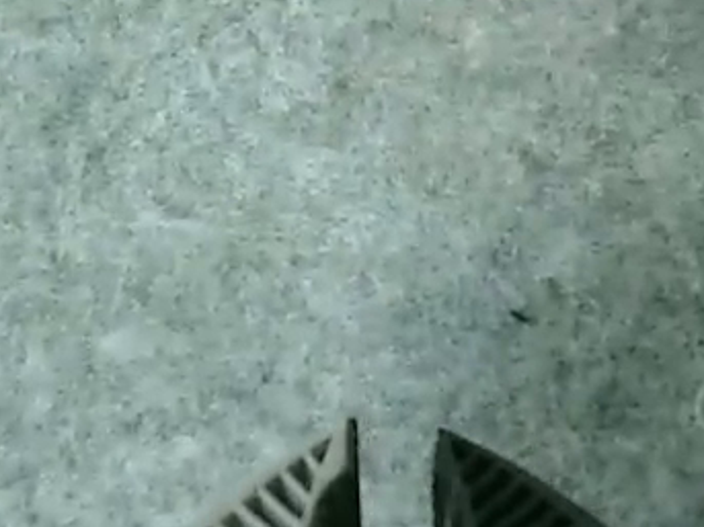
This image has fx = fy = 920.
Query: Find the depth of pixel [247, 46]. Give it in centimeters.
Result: around 16.7 centimeters
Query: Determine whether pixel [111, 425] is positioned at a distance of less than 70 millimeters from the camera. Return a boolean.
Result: false
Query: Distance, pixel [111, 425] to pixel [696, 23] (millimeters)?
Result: around 118 millimeters
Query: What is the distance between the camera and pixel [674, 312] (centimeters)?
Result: around 14.3 centimeters
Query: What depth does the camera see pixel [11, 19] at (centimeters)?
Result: around 17.8 centimeters
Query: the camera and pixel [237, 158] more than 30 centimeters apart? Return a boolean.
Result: false
